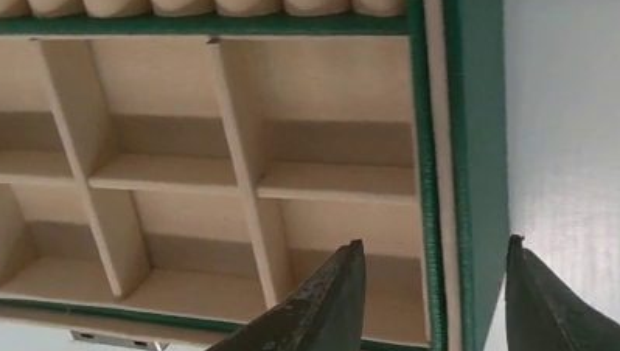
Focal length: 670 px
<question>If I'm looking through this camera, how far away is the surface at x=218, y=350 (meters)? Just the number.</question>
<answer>0.093</answer>
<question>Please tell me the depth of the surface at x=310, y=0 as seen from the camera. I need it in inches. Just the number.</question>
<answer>5.5</answer>
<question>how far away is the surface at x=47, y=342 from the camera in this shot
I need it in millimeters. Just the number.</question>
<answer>334</answer>
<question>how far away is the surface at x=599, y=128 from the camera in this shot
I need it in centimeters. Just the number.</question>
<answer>18.3</answer>
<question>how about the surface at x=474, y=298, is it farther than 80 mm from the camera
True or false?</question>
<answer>True.</answer>
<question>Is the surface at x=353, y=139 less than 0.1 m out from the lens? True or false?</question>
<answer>False.</answer>
